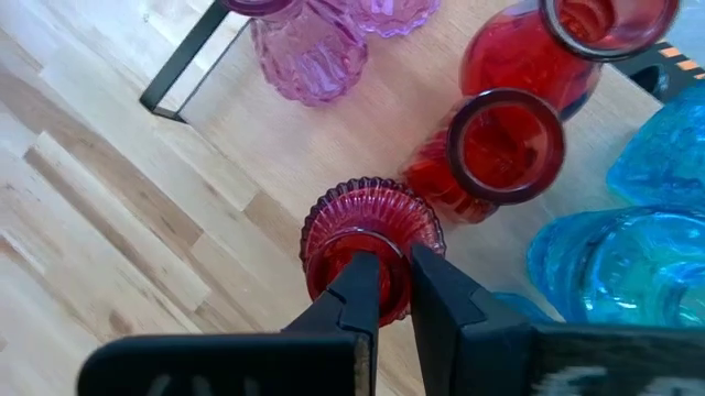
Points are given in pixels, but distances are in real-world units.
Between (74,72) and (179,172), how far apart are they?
7.00 inches

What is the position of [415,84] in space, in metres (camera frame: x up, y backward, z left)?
(0.071, -0.222, -0.035)

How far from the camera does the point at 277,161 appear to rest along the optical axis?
0.234m

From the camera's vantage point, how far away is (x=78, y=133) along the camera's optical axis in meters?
0.413

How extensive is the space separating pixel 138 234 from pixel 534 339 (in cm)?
45.6

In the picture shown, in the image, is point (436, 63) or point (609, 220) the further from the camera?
point (436, 63)

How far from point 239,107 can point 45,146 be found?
0.345 m

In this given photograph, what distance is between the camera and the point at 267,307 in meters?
0.389

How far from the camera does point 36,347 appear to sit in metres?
0.421

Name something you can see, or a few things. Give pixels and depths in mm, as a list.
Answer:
- red ribbed vase (369, 235): 98 mm

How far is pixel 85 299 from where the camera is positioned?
41.4 centimetres

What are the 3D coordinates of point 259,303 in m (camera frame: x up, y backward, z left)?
(-0.115, -0.390, 0.110)

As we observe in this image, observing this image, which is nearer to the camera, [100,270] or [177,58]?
[177,58]

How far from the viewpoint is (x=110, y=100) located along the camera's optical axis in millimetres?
408

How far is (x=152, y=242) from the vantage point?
40.3cm

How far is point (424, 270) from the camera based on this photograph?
0.280ft

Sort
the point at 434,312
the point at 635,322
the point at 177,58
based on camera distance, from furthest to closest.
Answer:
the point at 177,58
the point at 635,322
the point at 434,312

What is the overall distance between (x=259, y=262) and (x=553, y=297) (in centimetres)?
29.6
